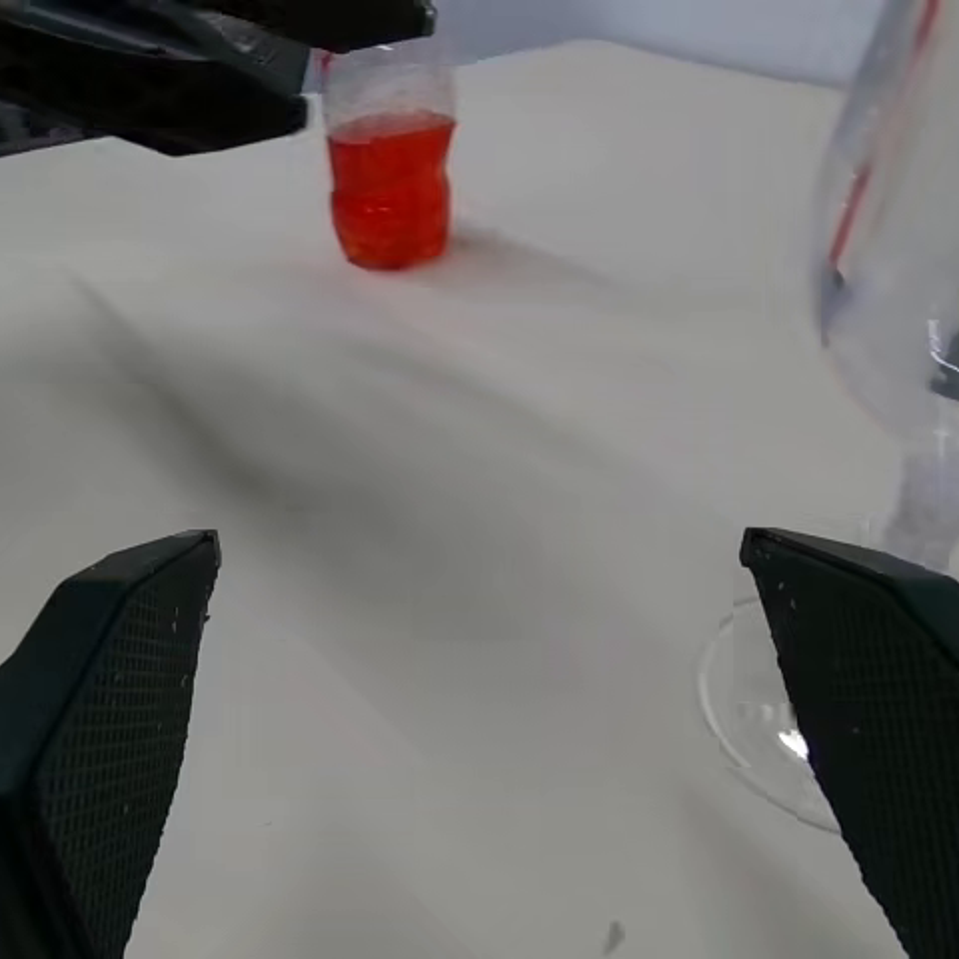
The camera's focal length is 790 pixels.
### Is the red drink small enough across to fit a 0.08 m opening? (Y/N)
Y

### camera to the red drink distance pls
0.373 m.

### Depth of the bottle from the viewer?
I'd say 0.360 m.

